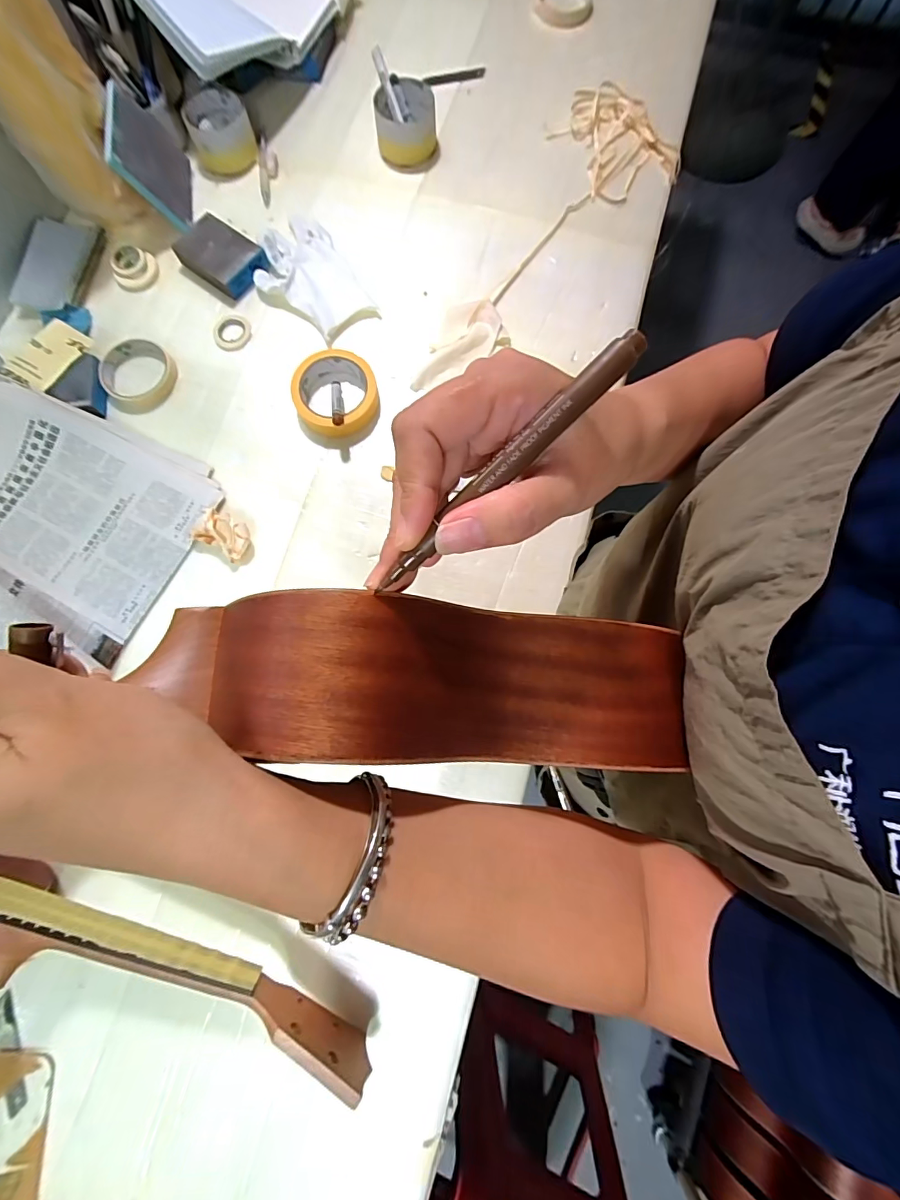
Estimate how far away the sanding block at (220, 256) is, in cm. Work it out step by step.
Edges: (182, 234), (254, 284)
True size ≈ 11.4 cm
Apparent size = √((254 - 182)² + (284 - 234)²) = 88 px
Focal length ≈ 450 px
Depth = focal length × true size / apparent size = 450 × 11.4 / 88 = 58.3 cm
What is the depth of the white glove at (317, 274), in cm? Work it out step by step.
Edges: (267, 230), (341, 333)
True size ≈ 16.6 cm
Apparent size = √((341 - 267)² + (333 - 230)²) = 127 px
Depth = focal length × true size / apparent size = 450 × 16.6 / 127 = 58.8 cm
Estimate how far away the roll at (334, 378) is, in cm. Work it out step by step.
Edges: (334, 349), (334, 441)
True size ≈ 11.2 cm
Apparent size = 441 - 349 = 92 px
Depth = focal length × true size / apparent size = 450 × 11.2 / 92 = 54.8 cm
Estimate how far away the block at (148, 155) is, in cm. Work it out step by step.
Edges: (110, 80), (184, 231)
True size ≈ 21.8 cm
Apparent size = √((184 - 110)² + (231 - 80)²) = 168 px
Depth = focal length × true size / apparent size = 450 × 21.8 / 168 = 58.4 cm
